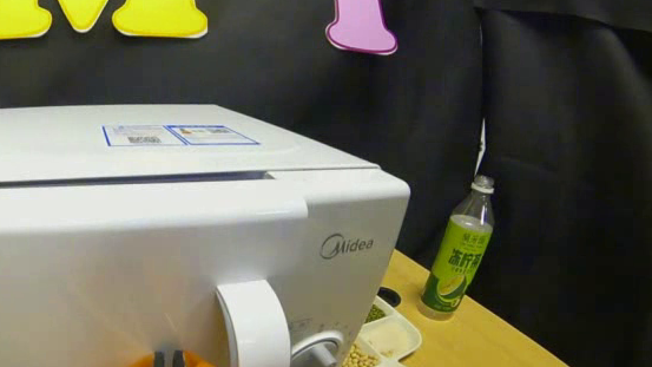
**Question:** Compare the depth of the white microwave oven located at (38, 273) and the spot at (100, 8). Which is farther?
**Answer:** The spot at (100, 8) sits farther back.

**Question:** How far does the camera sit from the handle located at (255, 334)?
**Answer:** 12.4 centimeters or so.

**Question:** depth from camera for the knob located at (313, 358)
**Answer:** 18.4 centimeters.

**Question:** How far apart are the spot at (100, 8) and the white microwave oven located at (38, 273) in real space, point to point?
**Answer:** The distance is about 51.6 centimeters.

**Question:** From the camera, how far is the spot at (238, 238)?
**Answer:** Its depth is about 13.0 centimeters.

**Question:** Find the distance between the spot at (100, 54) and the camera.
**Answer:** The spot at (100, 54) sits about 44.1 centimeters away.

